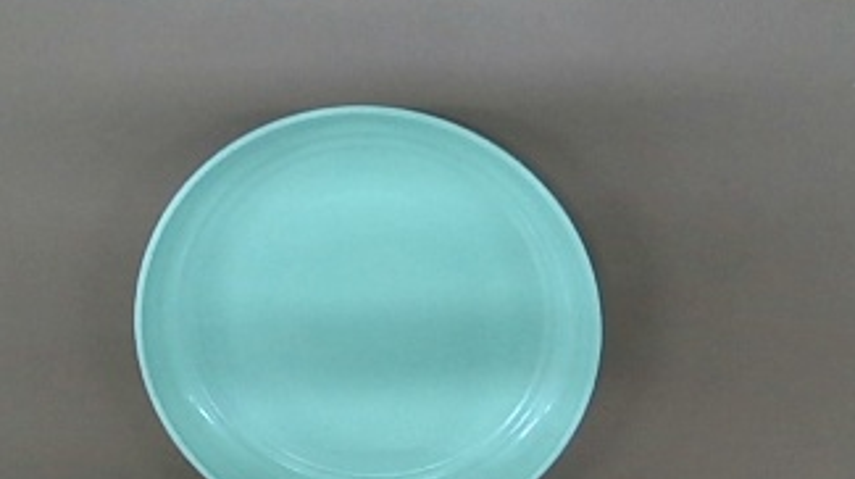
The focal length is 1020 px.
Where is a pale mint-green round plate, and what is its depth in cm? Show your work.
Location: (369, 296)
Edge pixels: (135, 325), (601, 325)
Span in pixels = 601 - 135 = 466 px
Physical span ≈ 19.8 cm
Distance from the camera = focal length * physical span / span in pixels = 1020 * 19.8 / 466 = 43.3 cm
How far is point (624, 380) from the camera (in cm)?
46.1
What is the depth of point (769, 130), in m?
0.426
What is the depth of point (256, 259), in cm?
44.6
